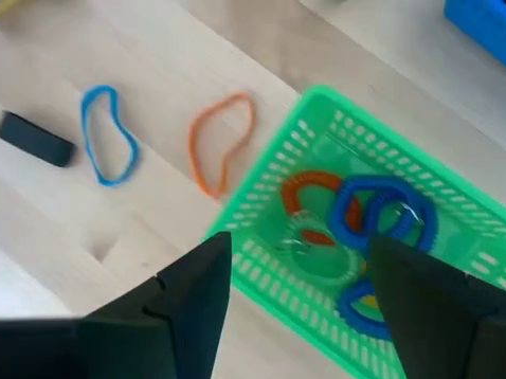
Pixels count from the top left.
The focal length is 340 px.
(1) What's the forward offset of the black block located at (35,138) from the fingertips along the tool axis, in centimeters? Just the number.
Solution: 14.7
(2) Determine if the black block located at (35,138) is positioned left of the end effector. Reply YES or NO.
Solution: YES
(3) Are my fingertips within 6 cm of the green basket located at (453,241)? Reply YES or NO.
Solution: NO
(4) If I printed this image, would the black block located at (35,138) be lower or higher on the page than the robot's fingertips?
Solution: higher
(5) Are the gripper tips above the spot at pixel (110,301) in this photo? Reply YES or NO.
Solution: YES
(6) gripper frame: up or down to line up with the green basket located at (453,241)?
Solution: down
